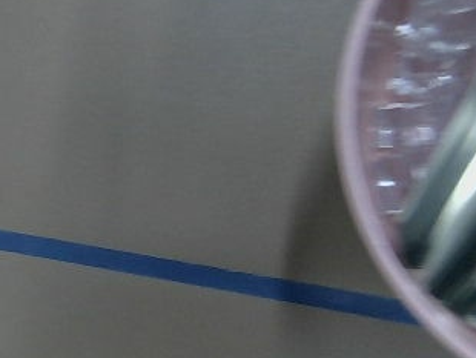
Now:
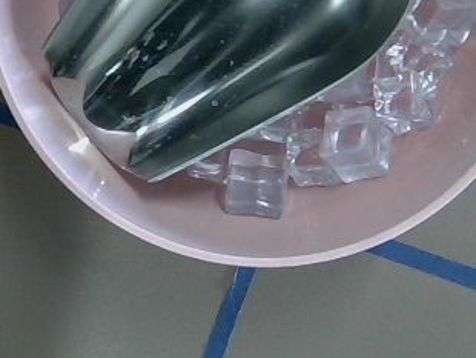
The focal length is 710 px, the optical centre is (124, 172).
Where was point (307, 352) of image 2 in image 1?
out of view
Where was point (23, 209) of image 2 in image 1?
out of view
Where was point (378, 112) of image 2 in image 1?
out of view
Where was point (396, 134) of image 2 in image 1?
out of view
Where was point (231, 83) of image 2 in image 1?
out of view
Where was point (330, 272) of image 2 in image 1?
out of view
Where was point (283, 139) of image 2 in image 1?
out of view
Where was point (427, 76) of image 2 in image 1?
out of view
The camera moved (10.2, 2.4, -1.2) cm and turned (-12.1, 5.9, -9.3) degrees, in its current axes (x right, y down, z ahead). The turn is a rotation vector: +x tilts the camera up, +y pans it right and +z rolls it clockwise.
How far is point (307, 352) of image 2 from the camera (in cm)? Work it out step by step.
Same point in image 1: out of view, so can't triangulate
Estimated depth ≈ 35.4 cm
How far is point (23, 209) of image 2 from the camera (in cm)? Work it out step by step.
Same point in image 1: out of view, so can't triangulate
Estimated depth ≈ 35.7 cm
